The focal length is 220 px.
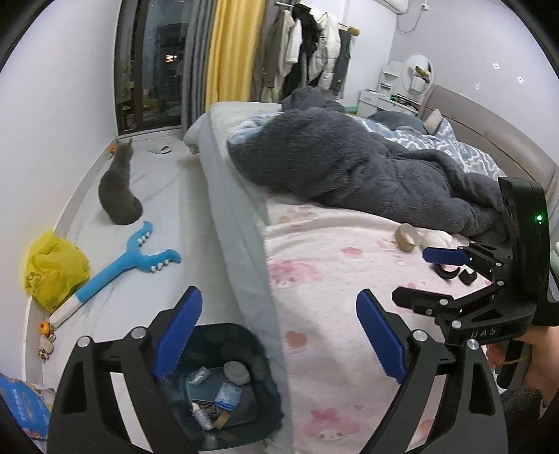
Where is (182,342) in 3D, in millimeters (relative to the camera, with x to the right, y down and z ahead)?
(-43, 50, 81)

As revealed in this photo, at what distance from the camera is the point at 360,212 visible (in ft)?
1.091

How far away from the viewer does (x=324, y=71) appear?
5.205 feet

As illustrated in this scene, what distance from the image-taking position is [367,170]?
1.107ft

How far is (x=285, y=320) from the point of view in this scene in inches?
9.62

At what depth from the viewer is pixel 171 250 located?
2.444 feet

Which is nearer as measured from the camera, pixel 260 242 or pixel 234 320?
pixel 260 242

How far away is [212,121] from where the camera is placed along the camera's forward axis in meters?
0.785

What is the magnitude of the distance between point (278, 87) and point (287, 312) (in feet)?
5.941

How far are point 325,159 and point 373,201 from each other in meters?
0.119

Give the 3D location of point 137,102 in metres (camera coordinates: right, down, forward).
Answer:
(-1.379, -1.261, 1.482)

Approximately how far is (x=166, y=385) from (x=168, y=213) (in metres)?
0.800

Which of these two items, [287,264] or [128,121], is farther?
[128,121]

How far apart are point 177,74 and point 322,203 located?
7.137ft

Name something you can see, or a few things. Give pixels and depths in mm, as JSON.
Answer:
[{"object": "dark teal plastic trash bin", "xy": [241, 390], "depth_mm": 450}]

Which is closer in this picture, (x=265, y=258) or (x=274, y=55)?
(x=265, y=258)

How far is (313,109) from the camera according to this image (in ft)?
0.905

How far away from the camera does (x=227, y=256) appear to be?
1.622 ft
